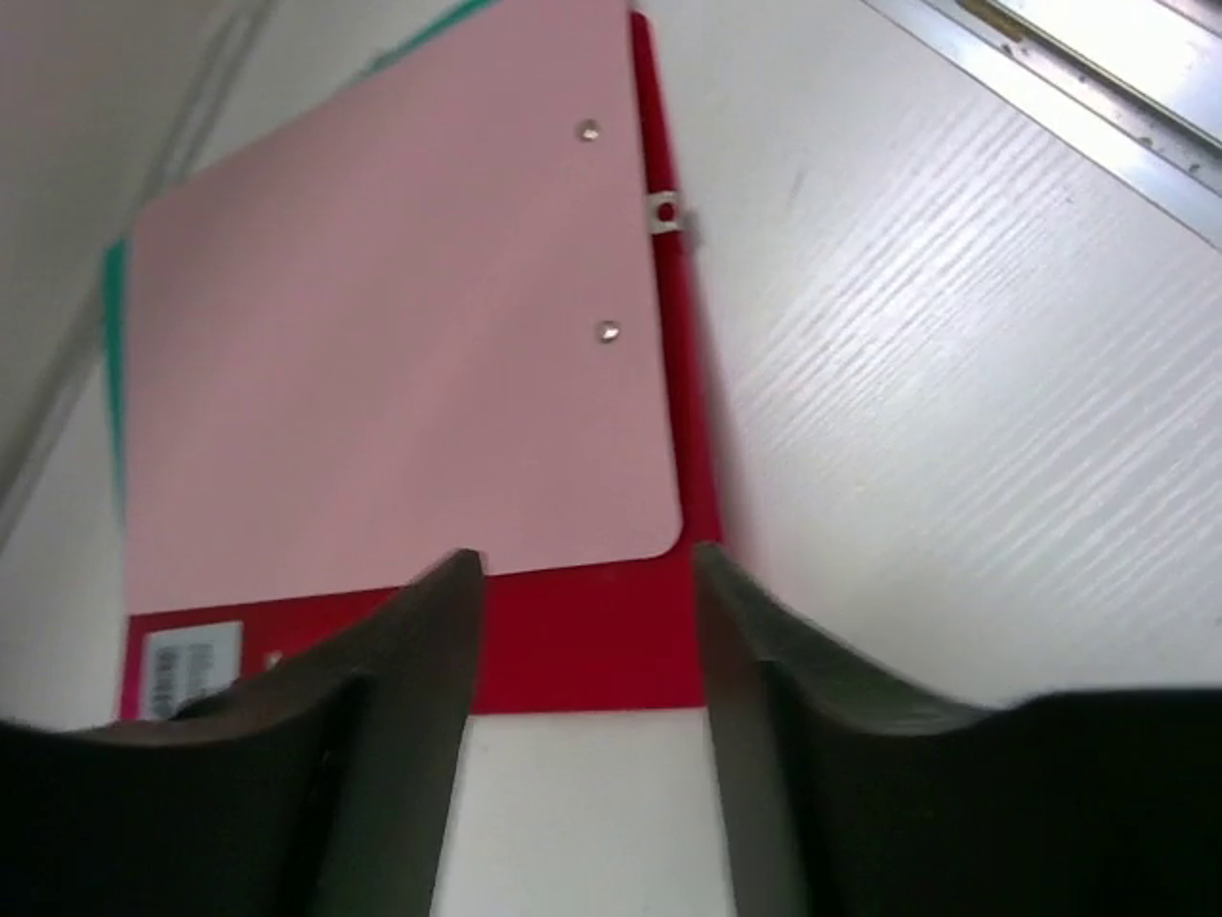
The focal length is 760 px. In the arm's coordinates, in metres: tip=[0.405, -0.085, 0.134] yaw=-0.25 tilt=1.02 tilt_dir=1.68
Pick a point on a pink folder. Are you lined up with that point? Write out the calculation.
Pink folder: at (392, 362)
Spot straight below the gripper: (772, 535)
Offset right in the image: about -0.143 m
Offset up in the image: about 0.068 m
Image right, in the arm's axes = (cos(yaw), sin(yaw)) = (cos(-0.25), sin(-0.25)) = (0.969, -0.247)
Image up, in the arm's axes = (-sin(yaw), cos(yaw)) = (0.247, 0.969)
Move = offset right * image right + offset up * image up = -0.143 * (0.969, -0.247) + 0.068 * (0.247, 0.969) = (-0.122, 0.101) m
Goal = tip + move = (0.405, -0.085) + (-0.122, 0.101) = (0.283, 0.016) m
Length of the move = sqrt((-0.122)^2 + 0.101^2) = 0.158 m
Lined up (within 0.02 m)? 0.158 >= 0.02, so no
